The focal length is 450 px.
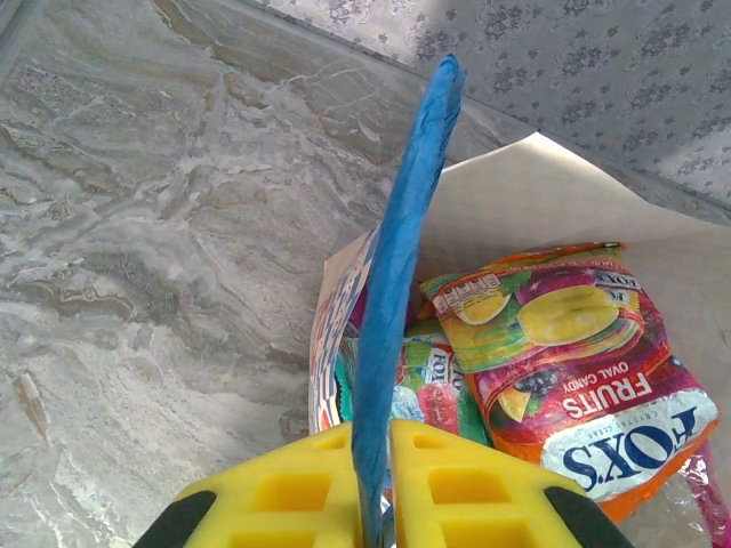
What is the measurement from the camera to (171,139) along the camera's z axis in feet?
1.39

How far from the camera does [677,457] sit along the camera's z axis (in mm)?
219

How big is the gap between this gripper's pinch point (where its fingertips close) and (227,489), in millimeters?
37

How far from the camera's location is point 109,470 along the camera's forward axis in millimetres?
325

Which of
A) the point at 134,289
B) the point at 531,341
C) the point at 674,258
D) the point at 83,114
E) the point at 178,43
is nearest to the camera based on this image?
the point at 531,341

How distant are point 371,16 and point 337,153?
18.1 centimetres

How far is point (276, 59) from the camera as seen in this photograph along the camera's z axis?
500mm

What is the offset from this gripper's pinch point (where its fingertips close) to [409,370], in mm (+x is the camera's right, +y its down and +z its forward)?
(20, 19, 161)

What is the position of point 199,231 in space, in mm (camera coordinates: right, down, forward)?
(-156, -40, 406)

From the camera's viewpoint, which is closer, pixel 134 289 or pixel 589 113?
pixel 134 289

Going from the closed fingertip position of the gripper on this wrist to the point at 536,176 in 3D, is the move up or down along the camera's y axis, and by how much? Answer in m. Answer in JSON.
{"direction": "up", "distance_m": 0.082}

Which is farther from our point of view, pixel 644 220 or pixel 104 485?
pixel 104 485

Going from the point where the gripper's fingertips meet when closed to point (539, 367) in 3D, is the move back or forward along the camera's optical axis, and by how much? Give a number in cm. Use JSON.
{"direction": "forward", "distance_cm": 14.6}

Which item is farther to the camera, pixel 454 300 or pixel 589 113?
pixel 589 113

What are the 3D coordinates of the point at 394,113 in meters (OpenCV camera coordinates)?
(0.028, -0.194, 0.539)

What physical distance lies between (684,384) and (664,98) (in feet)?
1.69

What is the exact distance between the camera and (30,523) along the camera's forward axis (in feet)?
0.98

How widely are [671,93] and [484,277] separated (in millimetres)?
501

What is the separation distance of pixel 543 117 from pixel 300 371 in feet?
1.63

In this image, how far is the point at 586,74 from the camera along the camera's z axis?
56.4 cm

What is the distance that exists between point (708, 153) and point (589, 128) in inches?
7.48

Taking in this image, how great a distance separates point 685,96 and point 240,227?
58.4cm

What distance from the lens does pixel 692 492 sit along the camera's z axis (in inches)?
10.01

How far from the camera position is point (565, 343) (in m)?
0.24

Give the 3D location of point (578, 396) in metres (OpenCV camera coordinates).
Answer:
(0.107, 0.063, 0.229)

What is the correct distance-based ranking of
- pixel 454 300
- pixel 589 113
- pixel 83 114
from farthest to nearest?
pixel 589 113
pixel 83 114
pixel 454 300

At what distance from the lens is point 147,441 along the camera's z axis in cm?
34.0
